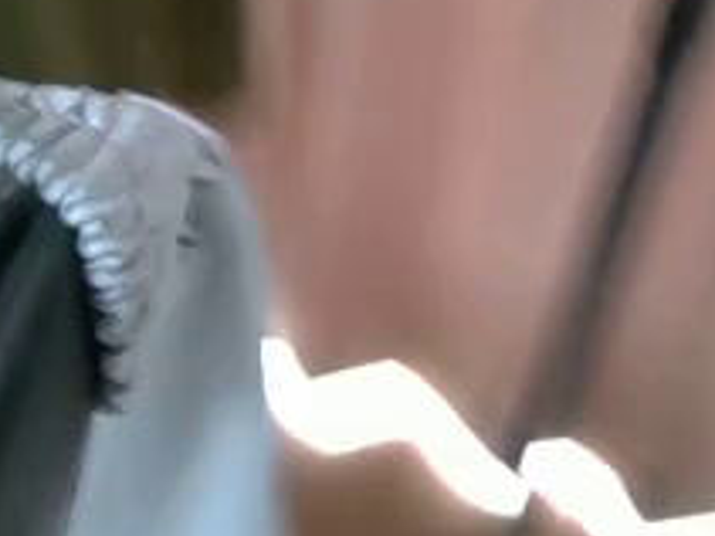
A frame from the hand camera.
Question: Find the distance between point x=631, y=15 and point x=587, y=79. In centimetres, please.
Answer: 6.0 cm

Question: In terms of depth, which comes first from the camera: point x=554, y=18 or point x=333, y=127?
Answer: Point x=554, y=18

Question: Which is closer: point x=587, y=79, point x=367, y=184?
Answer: Point x=587, y=79

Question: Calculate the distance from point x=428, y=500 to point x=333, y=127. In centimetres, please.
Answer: 36.3 cm

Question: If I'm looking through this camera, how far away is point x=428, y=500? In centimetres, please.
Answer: 101.1 cm

